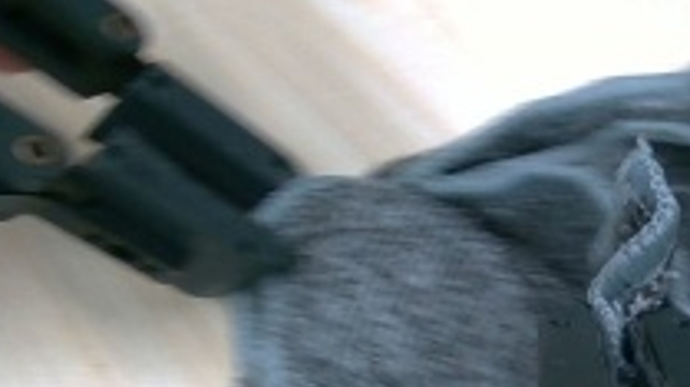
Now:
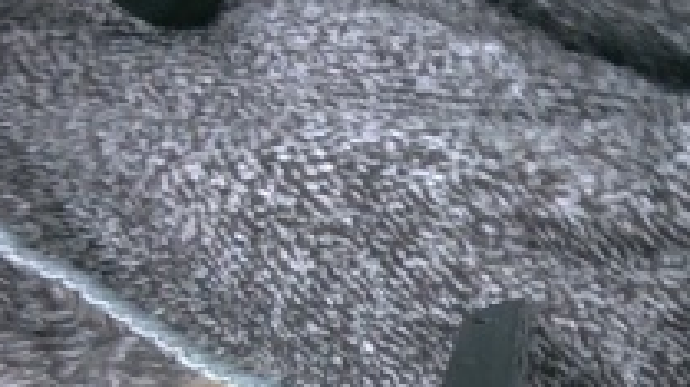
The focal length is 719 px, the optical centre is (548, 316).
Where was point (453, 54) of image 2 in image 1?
out of view
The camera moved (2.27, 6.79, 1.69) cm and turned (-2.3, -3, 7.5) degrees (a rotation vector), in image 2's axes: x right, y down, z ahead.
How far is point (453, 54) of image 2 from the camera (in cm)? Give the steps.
In image 1: out of view, so can't triangulate
Estimated depth ≈ 12.9 cm
